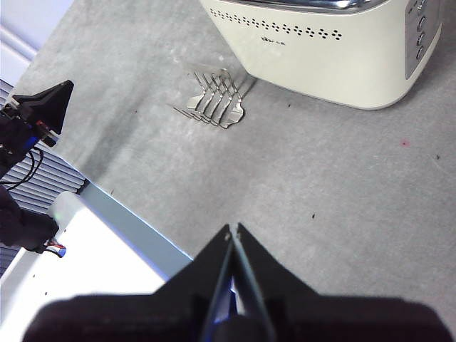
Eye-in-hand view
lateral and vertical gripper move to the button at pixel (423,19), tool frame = 178 mm right, 95 mm up
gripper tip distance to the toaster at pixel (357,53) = 257 mm
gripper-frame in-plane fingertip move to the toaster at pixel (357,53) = 116 mm right, 64 mm up
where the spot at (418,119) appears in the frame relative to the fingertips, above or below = above
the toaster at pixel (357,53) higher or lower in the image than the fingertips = higher
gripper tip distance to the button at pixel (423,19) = 304 mm
